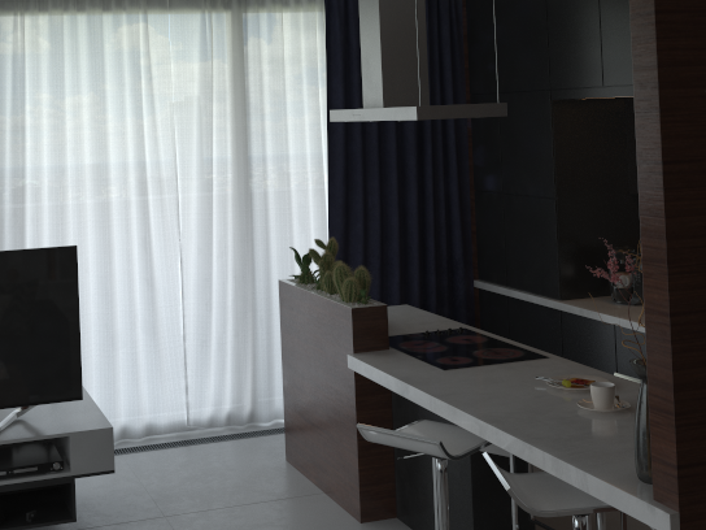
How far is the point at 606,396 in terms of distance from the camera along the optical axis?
13.9 ft

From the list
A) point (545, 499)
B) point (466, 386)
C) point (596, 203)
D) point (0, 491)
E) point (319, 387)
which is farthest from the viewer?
point (596, 203)

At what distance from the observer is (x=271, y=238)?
700 centimetres

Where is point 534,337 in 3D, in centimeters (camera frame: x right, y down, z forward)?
(103, 40, 683)

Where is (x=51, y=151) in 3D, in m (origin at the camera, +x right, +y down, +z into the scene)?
(-1.72, -0.63, 6.40)

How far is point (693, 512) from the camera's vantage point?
3.26m

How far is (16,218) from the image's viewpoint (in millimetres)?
6320

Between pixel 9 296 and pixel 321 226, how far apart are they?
238 cm

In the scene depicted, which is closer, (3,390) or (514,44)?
(3,390)

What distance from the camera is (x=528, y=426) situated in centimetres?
408

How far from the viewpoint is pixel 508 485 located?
364 cm

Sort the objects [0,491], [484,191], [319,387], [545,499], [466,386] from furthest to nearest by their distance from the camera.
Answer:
[484,191]
[319,387]
[0,491]
[466,386]
[545,499]

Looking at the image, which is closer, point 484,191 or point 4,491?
point 4,491

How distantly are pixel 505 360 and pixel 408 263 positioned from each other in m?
2.26

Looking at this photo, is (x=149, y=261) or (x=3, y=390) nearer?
(x=3, y=390)

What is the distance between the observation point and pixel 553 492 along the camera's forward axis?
380 cm

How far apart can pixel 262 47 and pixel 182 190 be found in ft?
3.28

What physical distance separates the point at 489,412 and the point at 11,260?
88.2 inches

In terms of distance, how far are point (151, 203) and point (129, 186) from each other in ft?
0.57

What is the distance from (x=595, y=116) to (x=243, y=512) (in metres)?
2.88

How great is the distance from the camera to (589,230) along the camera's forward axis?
656 cm

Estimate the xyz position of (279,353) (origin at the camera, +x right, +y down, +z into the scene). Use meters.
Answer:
(-0.45, 0.53, 7.08)

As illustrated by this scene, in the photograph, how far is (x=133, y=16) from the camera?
644cm
